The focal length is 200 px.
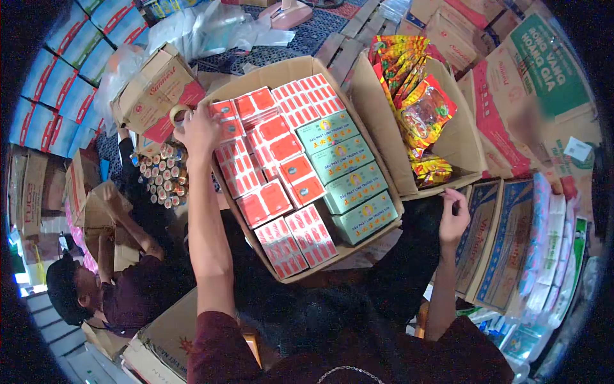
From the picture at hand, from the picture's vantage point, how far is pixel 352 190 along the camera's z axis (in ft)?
1.434

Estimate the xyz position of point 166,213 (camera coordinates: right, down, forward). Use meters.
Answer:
(-0.674, 0.097, 0.768)

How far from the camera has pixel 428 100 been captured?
44.5cm

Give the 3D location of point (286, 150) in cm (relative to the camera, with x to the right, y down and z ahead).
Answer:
(-4.8, -9.7, 44.4)

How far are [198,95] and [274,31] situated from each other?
2.503ft

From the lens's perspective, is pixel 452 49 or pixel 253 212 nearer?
pixel 253 212

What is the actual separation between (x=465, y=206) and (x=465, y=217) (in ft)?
0.093

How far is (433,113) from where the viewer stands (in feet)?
1.477

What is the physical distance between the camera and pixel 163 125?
59.2cm

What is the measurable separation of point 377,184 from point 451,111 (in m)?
0.397

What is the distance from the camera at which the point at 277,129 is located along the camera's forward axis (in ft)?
1.464

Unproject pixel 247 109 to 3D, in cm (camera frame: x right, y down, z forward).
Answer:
(-15.4, -21.5, 46.5)

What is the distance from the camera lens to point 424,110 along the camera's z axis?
1.487 ft

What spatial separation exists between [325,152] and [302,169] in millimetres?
66

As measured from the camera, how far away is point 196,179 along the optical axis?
0.312 meters

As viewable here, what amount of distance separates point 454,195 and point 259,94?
553 mm

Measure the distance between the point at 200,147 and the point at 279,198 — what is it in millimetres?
207

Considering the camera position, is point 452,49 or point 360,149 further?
point 452,49

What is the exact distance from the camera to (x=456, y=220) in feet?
1.122

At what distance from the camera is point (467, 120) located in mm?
433
